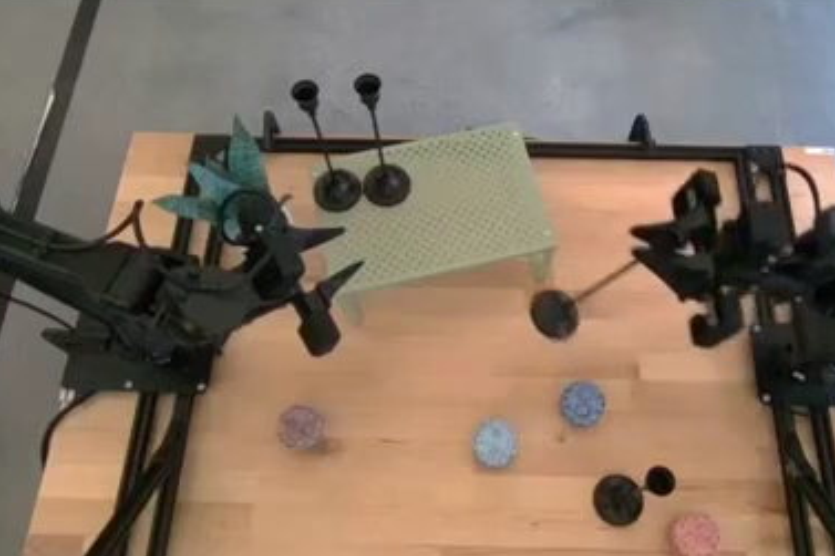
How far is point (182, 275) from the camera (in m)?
0.643
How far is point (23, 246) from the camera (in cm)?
69.9
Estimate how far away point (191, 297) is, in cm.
64.1
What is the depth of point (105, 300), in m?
0.685
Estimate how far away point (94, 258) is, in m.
0.700
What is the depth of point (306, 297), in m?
0.756
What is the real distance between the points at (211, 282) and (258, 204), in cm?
14.5
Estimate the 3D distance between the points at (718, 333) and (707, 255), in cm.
7.6
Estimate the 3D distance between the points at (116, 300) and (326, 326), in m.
0.203
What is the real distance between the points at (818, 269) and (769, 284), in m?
0.051
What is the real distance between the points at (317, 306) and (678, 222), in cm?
38.9
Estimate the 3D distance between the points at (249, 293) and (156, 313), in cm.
9.2
